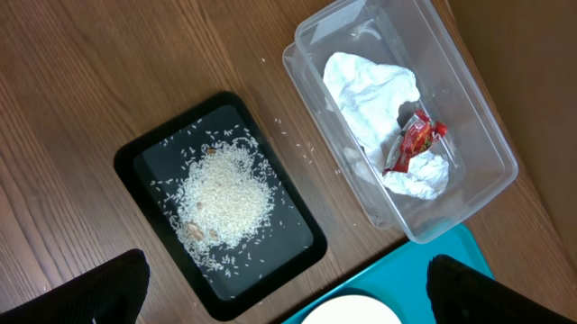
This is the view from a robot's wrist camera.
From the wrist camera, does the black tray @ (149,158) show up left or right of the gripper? Left.
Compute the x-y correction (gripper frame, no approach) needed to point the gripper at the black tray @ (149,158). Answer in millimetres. 198 millimetres left, then 102 millimetres down.
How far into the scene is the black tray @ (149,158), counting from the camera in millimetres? 408 millimetres.
